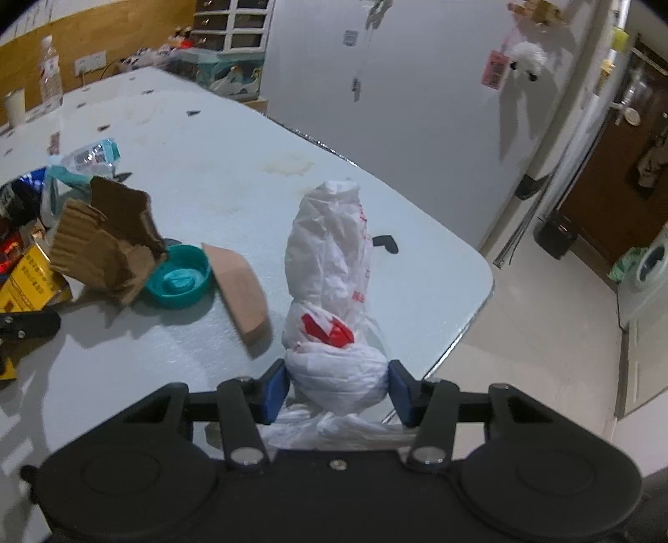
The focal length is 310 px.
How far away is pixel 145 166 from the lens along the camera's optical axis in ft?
0.99

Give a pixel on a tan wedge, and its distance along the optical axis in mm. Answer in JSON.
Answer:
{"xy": [242, 288], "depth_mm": 198}

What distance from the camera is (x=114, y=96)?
1.582 ft

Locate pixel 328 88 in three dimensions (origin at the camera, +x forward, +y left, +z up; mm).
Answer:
(929, 44, 708)

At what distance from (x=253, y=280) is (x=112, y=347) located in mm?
111

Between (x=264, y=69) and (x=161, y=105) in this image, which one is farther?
(x=264, y=69)

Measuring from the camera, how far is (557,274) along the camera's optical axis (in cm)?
167.1

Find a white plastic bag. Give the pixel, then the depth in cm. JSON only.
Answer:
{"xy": [330, 259], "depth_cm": 13.8}

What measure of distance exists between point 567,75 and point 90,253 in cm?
86.9

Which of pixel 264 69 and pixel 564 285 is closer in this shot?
pixel 264 69

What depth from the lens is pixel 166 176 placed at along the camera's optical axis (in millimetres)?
294

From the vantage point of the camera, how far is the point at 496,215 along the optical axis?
0.76 m

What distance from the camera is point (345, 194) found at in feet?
0.45

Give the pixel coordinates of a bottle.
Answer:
[49, 71]

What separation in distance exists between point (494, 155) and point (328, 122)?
60.6 cm

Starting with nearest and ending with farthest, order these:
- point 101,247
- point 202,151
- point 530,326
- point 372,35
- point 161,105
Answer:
point 101,247
point 202,151
point 161,105
point 372,35
point 530,326

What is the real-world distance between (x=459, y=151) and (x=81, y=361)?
88.0cm

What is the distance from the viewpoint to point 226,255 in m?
0.21

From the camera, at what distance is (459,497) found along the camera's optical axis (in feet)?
0.14

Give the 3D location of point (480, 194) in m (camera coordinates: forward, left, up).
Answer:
(0.764, -0.383, 0.263)

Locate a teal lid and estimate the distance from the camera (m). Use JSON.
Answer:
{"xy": [180, 282], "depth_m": 0.201}
